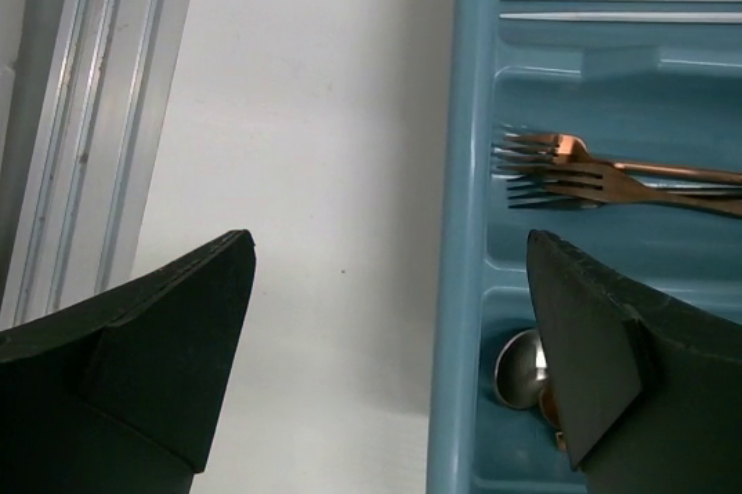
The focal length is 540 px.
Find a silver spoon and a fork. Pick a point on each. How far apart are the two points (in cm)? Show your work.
Silver spoon: at (521, 376), depth ~ 31.7 cm
Fork: at (598, 182), depth ~ 32.7 cm
Offset across the image ~ 12.4 cm
Depth offset = 32.7 - 31.7 = 1.0 cm
Straight-line distance = sqrt(offset across the image**2 + depth offset**2) = sqrt(12.4**2 + 1.0**2) = 12.4 cm
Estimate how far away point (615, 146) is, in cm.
34.2
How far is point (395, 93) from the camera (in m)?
0.353
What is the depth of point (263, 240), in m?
0.348
